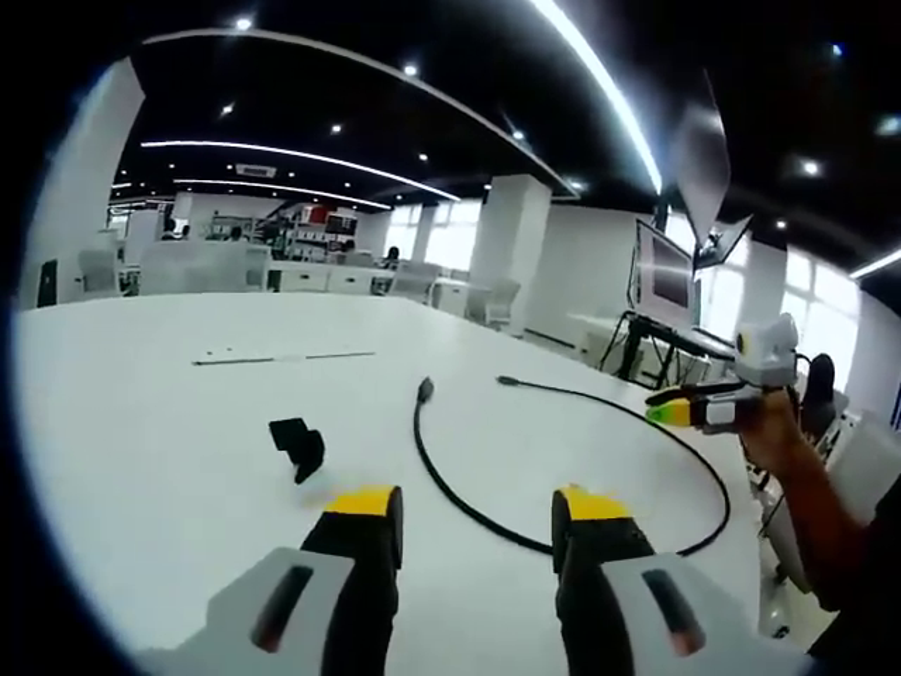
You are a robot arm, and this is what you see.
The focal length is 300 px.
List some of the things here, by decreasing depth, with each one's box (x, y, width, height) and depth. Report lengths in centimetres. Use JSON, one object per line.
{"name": "white office chair", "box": [467, 279, 54, 51], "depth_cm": 362.3}
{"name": "white office chair", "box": [389, 261, 52, 43], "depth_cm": 262.9}
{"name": "white office chair", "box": [328, 268, 45, 26], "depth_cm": 233.5}
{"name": "computer monitor", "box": [632, 220, 63, 108], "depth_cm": 64.5}
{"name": "small black plastic part", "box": [269, 418, 56, 66], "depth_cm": 16.9}

